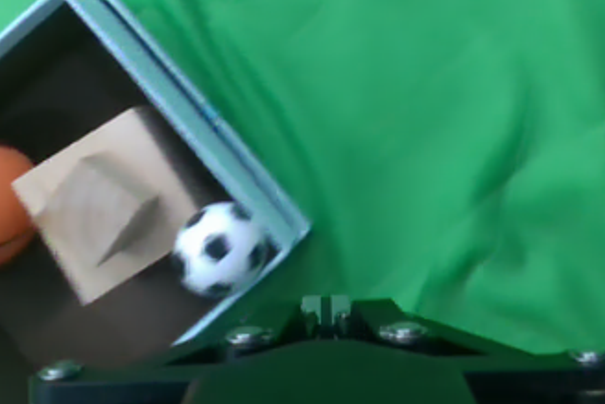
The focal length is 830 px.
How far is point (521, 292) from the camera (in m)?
0.40
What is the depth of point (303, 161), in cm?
40.7
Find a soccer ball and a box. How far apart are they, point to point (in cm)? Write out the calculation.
Soccer ball: at (222, 246), depth ≈ 31.6 cm
Box: at (74, 65), depth ≈ 41.0 cm
Difference in the image plane ≈ 11.1 cm
Depth difference = 41.0 - 31.6 = 9.4 cm
Straight-line distance = sqrt(difference in the image plane^2 + depth difference^2) = sqrt(11.1^2 + 9.4^2) = 14.5 cm
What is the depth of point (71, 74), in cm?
41.0
